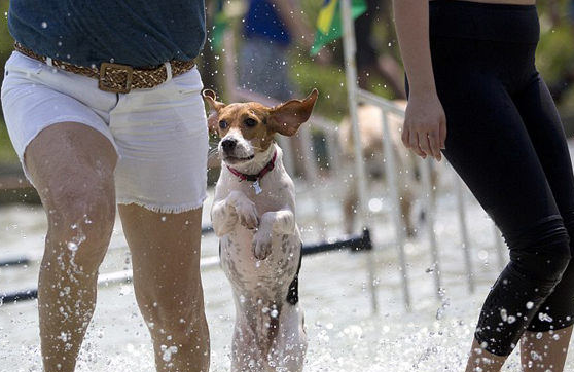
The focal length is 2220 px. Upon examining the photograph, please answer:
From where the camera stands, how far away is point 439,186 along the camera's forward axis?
1872cm

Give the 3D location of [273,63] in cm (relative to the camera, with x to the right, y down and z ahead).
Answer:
(-9, -84, 1514)

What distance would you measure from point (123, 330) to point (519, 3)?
16.1 feet

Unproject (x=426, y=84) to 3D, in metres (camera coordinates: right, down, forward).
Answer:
(0.39, -0.28, 6.13)

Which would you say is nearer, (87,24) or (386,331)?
(87,24)

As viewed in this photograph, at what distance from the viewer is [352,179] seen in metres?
15.1

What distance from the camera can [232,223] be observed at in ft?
25.2

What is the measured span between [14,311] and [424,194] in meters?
2.50

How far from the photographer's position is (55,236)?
5.85 meters

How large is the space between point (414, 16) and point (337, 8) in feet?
15.9

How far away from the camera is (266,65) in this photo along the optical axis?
49.7 ft

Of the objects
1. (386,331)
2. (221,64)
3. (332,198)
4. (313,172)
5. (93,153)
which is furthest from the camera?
(221,64)

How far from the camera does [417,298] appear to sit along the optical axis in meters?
11.5

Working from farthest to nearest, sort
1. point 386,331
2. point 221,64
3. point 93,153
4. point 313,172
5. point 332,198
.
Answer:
point 221,64 > point 332,198 > point 313,172 > point 386,331 > point 93,153

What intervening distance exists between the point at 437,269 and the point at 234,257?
2.95 m

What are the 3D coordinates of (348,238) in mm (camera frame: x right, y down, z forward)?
(288, 249, 10445)

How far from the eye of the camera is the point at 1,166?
25601 millimetres

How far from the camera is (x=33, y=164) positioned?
19.8 ft

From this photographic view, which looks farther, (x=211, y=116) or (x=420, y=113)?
(x=211, y=116)

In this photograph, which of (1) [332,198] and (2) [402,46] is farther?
(1) [332,198]

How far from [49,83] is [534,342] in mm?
1697

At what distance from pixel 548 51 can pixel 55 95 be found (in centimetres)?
2268

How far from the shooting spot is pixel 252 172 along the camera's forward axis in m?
7.71
